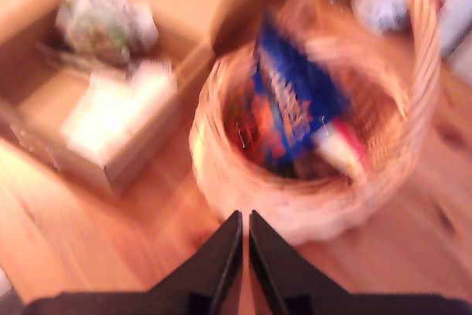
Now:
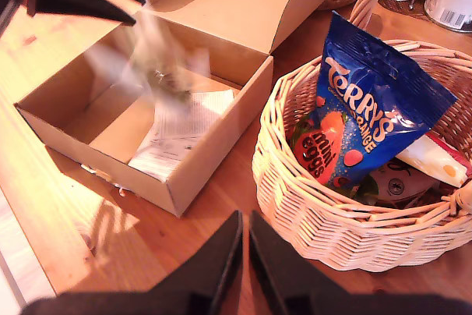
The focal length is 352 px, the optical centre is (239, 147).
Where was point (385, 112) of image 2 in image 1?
[301, 107]
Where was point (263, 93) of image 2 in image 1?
[201, 74]
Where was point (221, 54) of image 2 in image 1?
[162, 32]
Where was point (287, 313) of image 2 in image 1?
on the gripper
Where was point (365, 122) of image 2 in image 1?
[286, 113]
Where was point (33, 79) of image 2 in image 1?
out of view
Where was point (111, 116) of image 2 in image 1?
[46, 85]
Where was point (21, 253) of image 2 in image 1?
out of view
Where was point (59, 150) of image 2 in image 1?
out of view
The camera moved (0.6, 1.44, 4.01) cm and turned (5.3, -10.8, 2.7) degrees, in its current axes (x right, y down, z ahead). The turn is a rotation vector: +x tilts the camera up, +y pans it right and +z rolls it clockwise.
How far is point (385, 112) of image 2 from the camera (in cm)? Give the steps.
In image 1: (301, 107)
Lens distortion: small
With the camera's turn undone = (301, 107) rotated by (-5.3, 10.8, -2.7) degrees = (371, 134)
Disparity in y = 134 − 112 = 22 px
Pixels from centre = 134 − 147 = -13 px
Depth = (focal length × move down − pixels from centre × move ahead) ÷ disparity = (352 × 1.44 − (-13) × 4.01) ÷ 22 = (506.88 − (-52.13)) ÷ 22 = 559.01 ÷ 22 = 25.4 cm
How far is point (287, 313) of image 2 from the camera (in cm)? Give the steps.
In image 1: it moves with the camera, so can't triangulate
Depth by eye ≈ 7.1 cm
